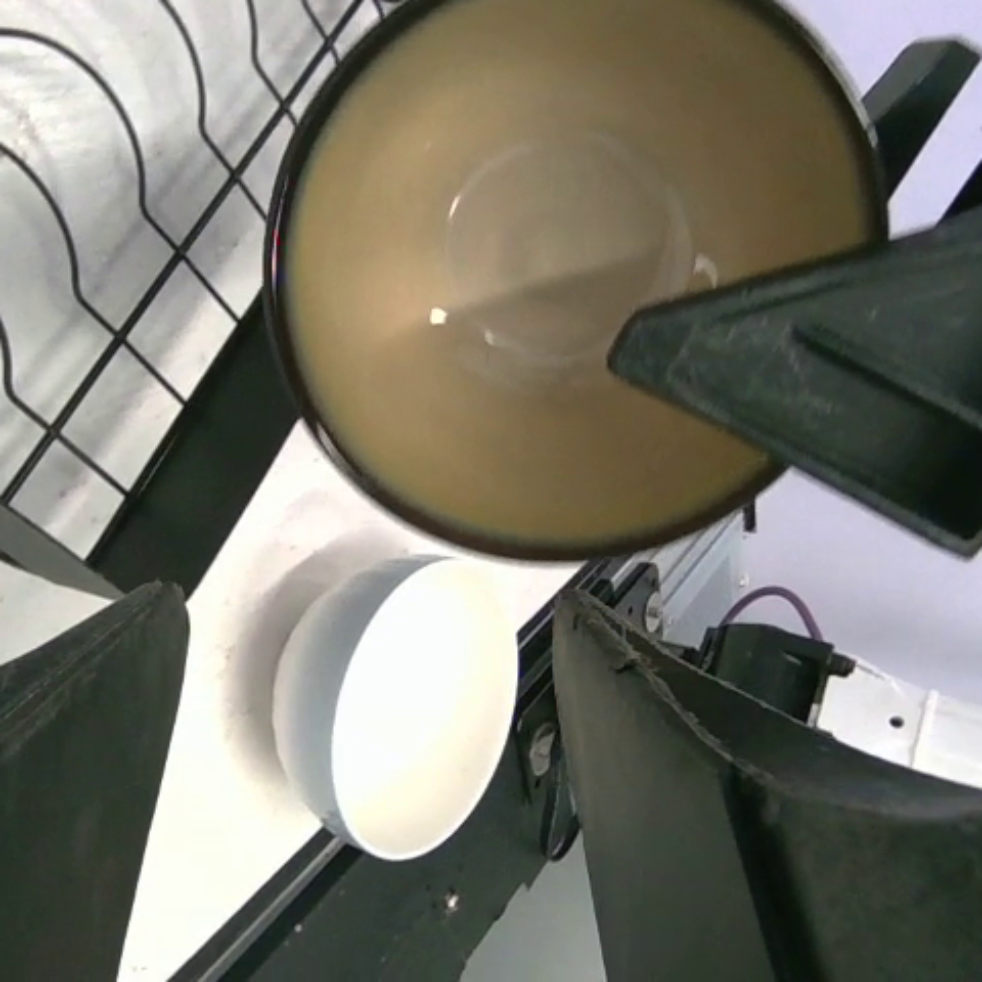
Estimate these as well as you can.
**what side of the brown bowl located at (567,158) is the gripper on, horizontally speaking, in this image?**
left

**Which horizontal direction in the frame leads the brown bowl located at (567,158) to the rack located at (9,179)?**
left

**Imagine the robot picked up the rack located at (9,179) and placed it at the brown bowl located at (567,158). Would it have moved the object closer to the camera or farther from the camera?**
closer

